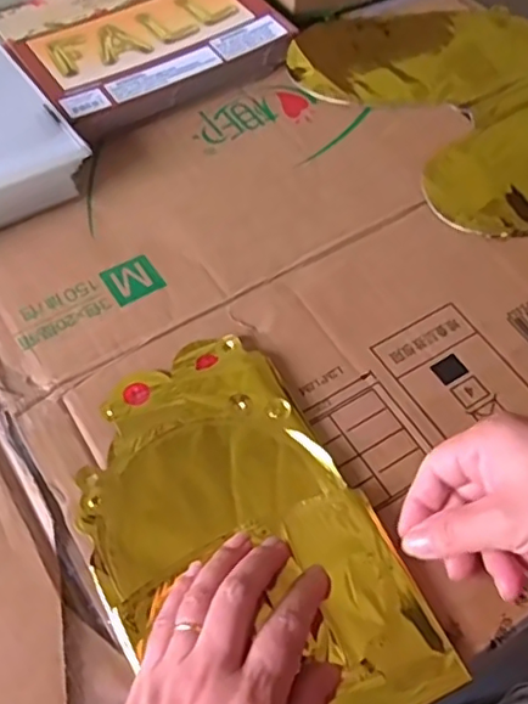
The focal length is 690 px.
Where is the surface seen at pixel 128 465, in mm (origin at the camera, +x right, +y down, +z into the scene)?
(-74, 62, 378)

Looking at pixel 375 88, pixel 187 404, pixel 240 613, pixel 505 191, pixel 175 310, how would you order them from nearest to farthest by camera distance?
pixel 240 613
pixel 187 404
pixel 175 310
pixel 505 191
pixel 375 88

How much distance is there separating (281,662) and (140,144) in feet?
1.29

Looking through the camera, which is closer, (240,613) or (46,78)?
(240,613)

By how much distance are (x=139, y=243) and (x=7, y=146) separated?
11.8 cm

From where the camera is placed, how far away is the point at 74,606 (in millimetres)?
347

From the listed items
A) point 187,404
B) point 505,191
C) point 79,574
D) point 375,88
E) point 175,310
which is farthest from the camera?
point 375,88

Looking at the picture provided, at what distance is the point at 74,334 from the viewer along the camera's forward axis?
0.43m

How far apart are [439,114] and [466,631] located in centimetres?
38.4

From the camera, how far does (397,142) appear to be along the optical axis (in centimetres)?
52.8

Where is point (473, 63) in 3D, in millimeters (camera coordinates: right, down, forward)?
(167, -229, 566)

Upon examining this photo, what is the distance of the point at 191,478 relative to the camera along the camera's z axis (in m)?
0.38

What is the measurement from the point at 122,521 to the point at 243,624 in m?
0.09

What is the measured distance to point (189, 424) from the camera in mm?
392

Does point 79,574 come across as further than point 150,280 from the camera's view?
No

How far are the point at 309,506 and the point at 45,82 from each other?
1.257ft

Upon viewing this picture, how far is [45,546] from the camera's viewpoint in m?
0.36

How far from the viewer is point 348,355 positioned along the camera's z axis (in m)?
0.42

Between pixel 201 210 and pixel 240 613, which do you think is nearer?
pixel 240 613

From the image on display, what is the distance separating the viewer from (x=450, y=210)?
48.7 centimetres

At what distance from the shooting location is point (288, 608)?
1.023 feet

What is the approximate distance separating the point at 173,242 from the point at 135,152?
99 mm

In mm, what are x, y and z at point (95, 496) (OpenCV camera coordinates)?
(-90, 77, 367)
